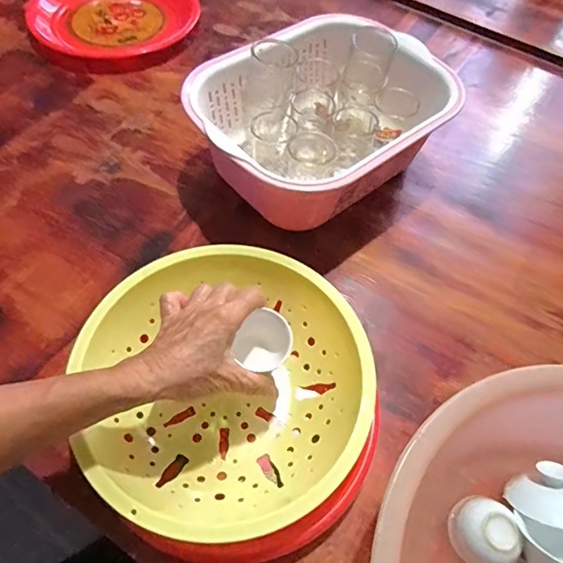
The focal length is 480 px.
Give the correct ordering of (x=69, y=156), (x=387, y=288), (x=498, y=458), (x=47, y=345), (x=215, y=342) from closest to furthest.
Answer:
(x=215, y=342) < (x=498, y=458) < (x=47, y=345) < (x=387, y=288) < (x=69, y=156)

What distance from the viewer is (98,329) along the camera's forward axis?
425 millimetres

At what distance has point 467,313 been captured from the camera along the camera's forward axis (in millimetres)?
531

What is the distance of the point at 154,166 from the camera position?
618mm

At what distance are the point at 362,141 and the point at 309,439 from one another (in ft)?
1.12

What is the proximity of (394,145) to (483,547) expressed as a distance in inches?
14.70

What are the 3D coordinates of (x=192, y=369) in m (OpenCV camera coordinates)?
(-0.064, 0.063, 0.344)

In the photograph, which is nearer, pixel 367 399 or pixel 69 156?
pixel 367 399

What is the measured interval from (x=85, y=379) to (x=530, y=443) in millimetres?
365

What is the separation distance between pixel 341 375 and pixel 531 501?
18.3cm

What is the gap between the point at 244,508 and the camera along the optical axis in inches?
14.95

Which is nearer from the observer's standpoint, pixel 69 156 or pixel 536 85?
pixel 69 156

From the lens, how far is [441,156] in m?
0.65

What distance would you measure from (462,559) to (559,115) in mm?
636

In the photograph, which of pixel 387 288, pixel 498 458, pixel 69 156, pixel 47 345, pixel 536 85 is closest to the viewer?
pixel 498 458

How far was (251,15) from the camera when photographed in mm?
831

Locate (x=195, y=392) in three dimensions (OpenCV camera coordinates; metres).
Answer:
(-0.063, 0.081, 0.347)

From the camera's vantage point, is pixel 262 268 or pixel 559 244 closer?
pixel 262 268

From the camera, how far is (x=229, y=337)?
378 mm

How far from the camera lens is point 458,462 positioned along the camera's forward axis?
40.6cm

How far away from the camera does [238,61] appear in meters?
0.56

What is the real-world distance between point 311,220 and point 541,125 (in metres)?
0.42

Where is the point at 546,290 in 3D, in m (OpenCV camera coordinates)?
(0.302, 0.010, 0.545)
